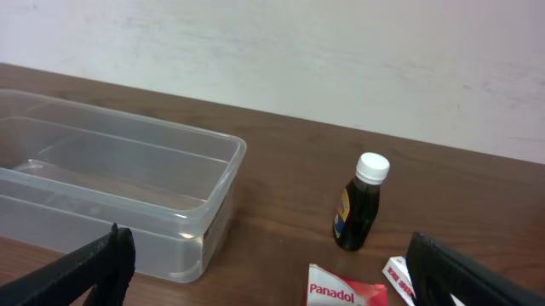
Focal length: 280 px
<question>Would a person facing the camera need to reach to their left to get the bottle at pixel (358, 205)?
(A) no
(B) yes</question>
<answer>B</answer>
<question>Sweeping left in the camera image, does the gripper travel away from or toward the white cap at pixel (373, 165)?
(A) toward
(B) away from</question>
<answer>B</answer>
